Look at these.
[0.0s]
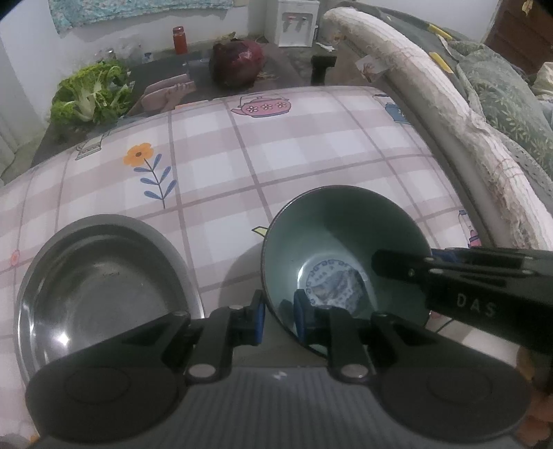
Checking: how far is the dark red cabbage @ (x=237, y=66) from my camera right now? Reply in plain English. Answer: That's 339 mm.
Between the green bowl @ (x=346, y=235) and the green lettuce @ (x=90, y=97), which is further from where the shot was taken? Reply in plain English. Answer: The green lettuce, by depth.
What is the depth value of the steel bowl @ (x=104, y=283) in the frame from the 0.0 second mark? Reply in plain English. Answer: 175 mm from the camera.
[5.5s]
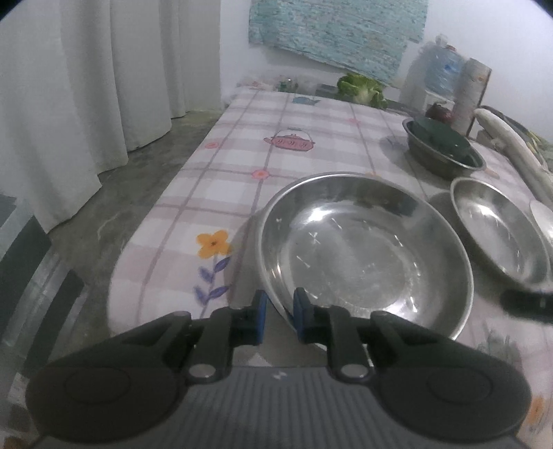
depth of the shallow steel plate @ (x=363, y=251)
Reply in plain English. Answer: Roughly 215 mm from the viewpoint.
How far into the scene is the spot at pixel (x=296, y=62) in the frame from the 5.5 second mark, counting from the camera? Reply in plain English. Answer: That's 1777 mm.
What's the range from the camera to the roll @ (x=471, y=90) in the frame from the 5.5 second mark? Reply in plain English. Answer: 1403 mm or so.
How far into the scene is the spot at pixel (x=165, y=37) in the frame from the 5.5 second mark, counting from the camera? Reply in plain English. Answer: The depth is 1097 mm.
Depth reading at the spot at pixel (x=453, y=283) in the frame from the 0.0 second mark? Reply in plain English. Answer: Depth: 102 mm.
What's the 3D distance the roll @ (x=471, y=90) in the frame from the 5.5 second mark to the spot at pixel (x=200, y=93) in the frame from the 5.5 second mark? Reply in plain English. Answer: Close to 2127 mm.
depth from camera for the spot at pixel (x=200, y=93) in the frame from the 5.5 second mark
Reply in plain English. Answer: Estimated at 1536 mm.
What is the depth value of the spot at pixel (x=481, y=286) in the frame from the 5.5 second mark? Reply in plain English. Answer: 216 mm from the camera.
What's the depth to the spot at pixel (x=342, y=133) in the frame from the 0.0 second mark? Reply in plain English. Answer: Its depth is about 279 mm.
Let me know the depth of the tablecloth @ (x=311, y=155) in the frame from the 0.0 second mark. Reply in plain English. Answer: 258 mm from the camera.
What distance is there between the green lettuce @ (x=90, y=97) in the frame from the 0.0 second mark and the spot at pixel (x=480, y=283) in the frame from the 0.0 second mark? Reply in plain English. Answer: ~522 mm
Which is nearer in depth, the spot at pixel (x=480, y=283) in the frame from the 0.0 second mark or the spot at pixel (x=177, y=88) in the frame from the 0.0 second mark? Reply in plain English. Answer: The spot at pixel (x=480, y=283) in the frame from the 0.0 second mark is closer.
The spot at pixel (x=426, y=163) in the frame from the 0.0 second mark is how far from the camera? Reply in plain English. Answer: Maybe 275 mm.
